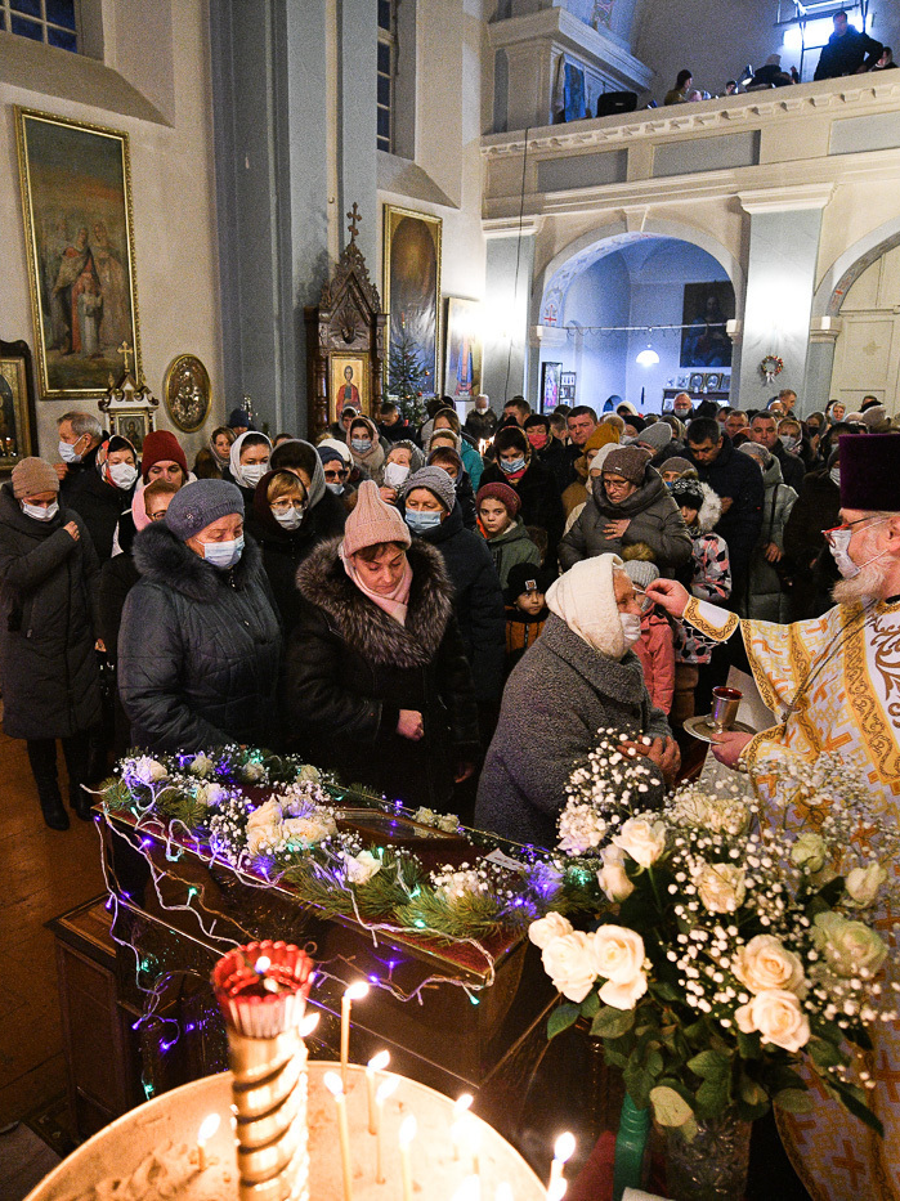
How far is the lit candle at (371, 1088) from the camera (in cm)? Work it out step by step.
Endpoints: (384, 1050), (369, 1133)
True span ≈ 9.4 cm
Apparent span = √((384 - 369)² + (1133 - 1050)²) = 84 px
Focal length ≈ 890 px
Depth = focal length · true span / apparent span = 890 · 9.4 / 84 = 99.6 cm
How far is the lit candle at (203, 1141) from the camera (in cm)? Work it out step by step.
Endpoints: (216, 1113), (199, 1171)
True span ≈ 6.4 cm
Apparent span = √((216 - 199)² + (1171 - 1113)²) = 60 px
Depth = focal length · true span / apparent span = 890 · 6.4 / 60 = 94.9 cm
